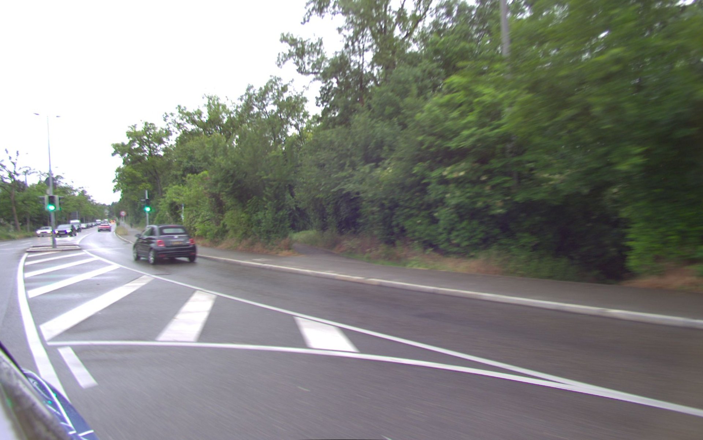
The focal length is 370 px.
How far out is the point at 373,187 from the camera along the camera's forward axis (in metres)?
13.8

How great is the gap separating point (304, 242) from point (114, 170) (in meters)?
51.2

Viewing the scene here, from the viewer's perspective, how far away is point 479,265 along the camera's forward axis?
10940 millimetres

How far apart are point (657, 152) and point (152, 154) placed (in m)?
71.3

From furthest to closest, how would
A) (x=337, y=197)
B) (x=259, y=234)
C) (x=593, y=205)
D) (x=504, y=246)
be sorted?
(x=259, y=234) > (x=337, y=197) > (x=593, y=205) > (x=504, y=246)

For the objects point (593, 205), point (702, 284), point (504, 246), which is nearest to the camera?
point (702, 284)

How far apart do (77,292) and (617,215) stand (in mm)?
16060

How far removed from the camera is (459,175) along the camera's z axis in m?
11.2

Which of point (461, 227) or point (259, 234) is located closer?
point (461, 227)

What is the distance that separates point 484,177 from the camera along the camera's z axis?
11365 millimetres

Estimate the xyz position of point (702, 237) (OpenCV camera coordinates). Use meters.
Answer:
(7.37, 0.37, 7.55)

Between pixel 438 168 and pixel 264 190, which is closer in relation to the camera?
pixel 438 168

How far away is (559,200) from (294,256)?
33.1 ft

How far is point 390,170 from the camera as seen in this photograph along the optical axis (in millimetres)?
15404

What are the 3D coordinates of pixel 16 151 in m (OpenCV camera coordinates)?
(-43.00, -8.49, 47.64)

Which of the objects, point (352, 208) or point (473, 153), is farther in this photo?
point (352, 208)

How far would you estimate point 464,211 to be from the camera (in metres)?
11.6

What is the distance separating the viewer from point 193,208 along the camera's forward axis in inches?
1159

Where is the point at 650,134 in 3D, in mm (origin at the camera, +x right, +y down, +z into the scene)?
(5943, -1598, 7128)

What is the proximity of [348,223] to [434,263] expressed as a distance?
10.6m

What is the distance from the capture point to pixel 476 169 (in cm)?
1143

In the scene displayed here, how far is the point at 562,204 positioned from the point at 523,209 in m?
1.22

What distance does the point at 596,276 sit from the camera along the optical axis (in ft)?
37.1
